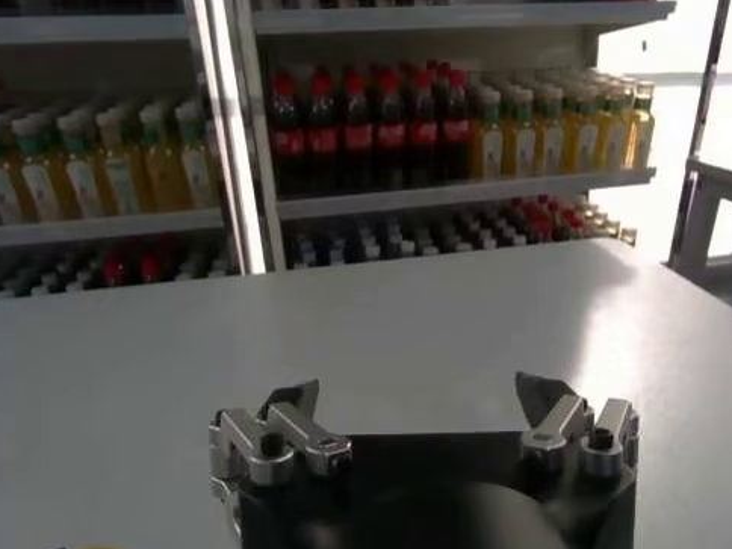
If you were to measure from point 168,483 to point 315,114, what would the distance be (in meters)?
0.86

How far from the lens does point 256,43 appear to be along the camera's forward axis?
0.96 metres

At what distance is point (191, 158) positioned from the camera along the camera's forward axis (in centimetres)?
101.9

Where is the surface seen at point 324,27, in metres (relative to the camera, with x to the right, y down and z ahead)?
(-0.078, -0.472, 0.958)

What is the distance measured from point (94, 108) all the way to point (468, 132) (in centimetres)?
78.4

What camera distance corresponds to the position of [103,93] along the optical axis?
1.25 meters

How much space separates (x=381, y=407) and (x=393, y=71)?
913 millimetres

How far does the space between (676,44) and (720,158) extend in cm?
86.4

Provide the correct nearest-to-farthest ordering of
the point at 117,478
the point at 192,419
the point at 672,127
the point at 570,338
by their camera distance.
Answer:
the point at 117,478
the point at 192,419
the point at 570,338
the point at 672,127

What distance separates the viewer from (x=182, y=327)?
461 millimetres

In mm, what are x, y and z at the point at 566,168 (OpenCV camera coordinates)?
(469, -247, 1120)

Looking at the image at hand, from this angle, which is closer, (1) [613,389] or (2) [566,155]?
(1) [613,389]

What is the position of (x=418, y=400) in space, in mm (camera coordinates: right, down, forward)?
(37, 88, 344)

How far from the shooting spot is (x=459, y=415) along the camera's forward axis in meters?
0.33

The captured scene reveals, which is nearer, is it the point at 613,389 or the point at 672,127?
the point at 613,389

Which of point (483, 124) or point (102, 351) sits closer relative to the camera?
point (102, 351)

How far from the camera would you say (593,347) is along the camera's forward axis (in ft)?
1.26

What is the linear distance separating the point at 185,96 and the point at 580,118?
883mm

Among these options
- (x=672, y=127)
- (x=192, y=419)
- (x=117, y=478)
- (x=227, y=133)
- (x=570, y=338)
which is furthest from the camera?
(x=672, y=127)

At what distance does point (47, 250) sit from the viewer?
1.30 meters

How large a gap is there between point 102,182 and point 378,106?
1.891 ft

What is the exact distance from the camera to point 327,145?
1.05 metres

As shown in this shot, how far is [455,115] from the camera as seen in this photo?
104.4cm
